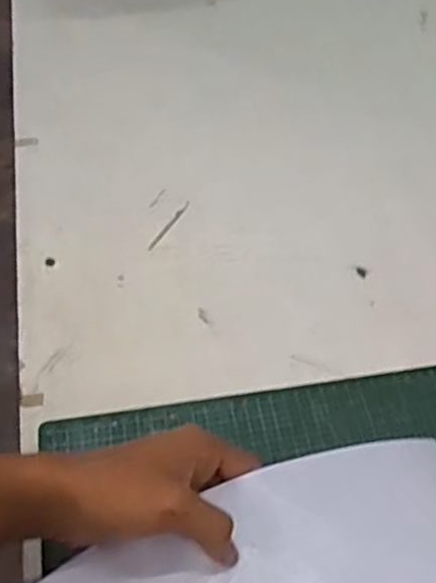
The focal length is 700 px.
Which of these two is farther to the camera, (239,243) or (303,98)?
(303,98)

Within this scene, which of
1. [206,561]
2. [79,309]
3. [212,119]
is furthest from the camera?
[212,119]

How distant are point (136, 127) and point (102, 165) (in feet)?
0.200

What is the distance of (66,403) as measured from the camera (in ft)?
1.716

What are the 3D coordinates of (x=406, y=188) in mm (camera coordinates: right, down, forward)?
(179, -99, 663)

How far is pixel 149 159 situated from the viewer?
67.2cm

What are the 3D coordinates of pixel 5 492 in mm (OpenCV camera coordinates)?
(-116, 108, 391)

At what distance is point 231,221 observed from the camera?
0.633 metres

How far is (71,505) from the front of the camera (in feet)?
1.272

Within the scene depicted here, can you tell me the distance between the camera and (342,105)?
718 millimetres

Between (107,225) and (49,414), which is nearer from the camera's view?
(49,414)

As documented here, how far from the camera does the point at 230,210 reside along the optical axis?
638 mm

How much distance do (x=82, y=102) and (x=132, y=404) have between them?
0.345m

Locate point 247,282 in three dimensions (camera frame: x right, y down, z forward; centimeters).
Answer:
(2.5, -0.8, 59.4)

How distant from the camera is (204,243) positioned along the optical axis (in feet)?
2.021

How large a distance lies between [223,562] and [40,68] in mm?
547

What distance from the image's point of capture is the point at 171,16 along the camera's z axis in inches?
31.38

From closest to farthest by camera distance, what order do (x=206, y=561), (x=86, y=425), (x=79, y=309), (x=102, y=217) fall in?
1. (x=206, y=561)
2. (x=86, y=425)
3. (x=79, y=309)
4. (x=102, y=217)

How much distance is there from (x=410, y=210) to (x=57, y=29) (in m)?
0.431

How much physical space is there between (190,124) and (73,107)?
0.401 feet

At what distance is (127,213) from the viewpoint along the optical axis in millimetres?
631

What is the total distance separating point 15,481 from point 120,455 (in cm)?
5.8

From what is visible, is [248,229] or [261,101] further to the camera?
[261,101]
